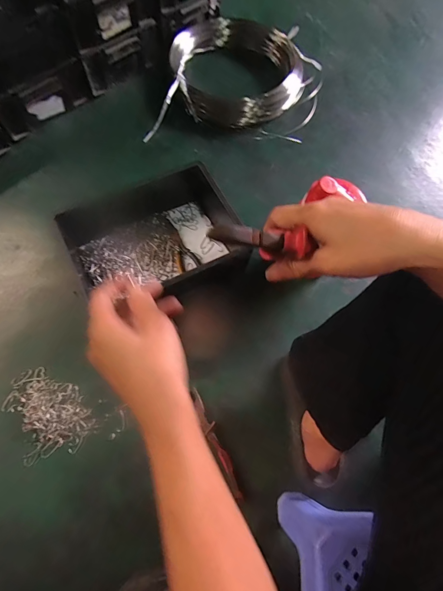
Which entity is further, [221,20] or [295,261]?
[221,20]

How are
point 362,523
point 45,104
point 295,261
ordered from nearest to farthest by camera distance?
point 295,261 < point 362,523 < point 45,104

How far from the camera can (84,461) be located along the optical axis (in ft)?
1.876

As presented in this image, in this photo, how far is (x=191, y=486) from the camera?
0.212 m

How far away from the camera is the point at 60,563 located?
0.522 m

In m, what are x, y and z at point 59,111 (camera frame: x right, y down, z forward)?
(-0.432, -0.492, 0.862)

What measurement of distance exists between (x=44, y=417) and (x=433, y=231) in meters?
0.649

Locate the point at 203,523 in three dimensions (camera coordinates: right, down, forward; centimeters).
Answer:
(-1.2, 14.7, 20.8)

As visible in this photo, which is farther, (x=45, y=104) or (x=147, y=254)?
(x=45, y=104)

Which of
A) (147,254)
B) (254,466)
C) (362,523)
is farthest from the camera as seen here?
(147,254)

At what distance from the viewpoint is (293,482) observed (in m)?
0.573

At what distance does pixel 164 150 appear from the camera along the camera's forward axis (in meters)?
0.897

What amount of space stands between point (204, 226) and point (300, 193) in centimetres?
30.0

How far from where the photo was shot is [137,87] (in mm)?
961

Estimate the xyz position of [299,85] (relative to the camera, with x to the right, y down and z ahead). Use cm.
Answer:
(23.1, -62.4, 96.0)

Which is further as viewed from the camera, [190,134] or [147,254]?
[190,134]

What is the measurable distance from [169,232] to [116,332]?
0.543 m

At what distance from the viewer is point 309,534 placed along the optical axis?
1.445 ft

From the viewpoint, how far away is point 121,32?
84.6 cm

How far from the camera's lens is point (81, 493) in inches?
21.92

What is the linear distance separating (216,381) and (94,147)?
73.0cm

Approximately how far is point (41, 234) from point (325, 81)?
0.896 meters

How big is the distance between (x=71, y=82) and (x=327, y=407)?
3.202ft
